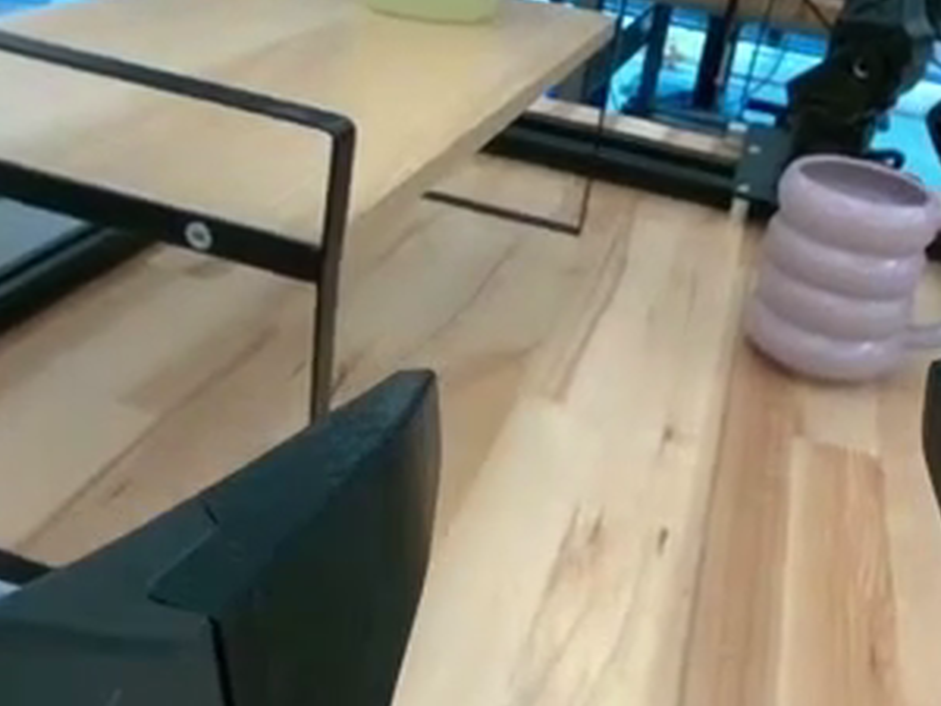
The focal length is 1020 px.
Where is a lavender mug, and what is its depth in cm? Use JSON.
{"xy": [857, 224], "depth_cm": 51.7}
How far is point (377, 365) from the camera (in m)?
0.491
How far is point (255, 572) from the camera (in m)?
0.064
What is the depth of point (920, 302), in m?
0.688
